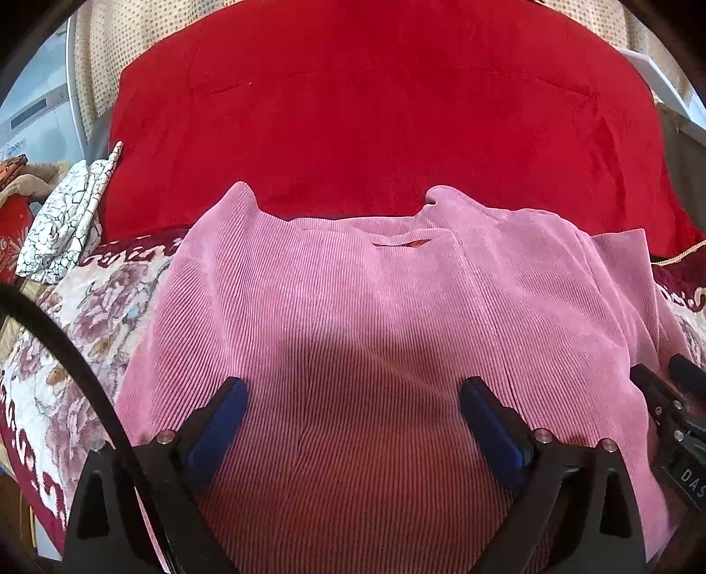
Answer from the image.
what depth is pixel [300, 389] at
111 mm
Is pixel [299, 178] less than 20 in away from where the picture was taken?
Yes
